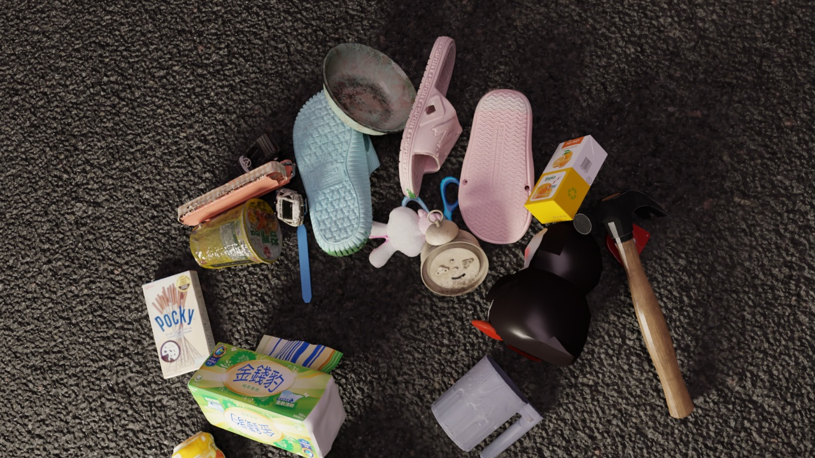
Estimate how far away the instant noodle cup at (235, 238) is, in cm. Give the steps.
Endpoints: (190, 233), (282, 233)
Physical size ≈ 13.6 cm
Size in the image = 282 - 190 = 92 px
Focal length ≈ 580 px
Depth = focal length · physical size / size in the image = 580 · 13.6 / 92 = 85.7 cm
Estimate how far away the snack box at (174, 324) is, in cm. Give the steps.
Endpoints: (168, 277), (191, 372)
Physical size ≈ 15.0 cm
Size in the image = √((191 - 168)² + (372 - 277)²) = 98 px
Depth = focal length · physical size / size in the image = 580 · 15.0 / 98 = 88.8 cm
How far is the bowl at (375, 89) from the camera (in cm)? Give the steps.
Endpoints: (323, 90), (415, 90)
Physical size ≈ 13.3 cm
Size in the image = 415 - 323 = 92 px
Depth = focal length · physical size / size in the image = 580 · 13.3 / 92 = 83.8 cm
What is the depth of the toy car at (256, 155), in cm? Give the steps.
Endpoints: (239, 165), (275, 143)
Physical size ≈ 6.5 cm
Size in the image = √((275 - 239)² + (165 - 143)²) = 42 px
Depth = focal length · physical size / size in the image = 580 · 6.5 / 42 = 89.8 cm
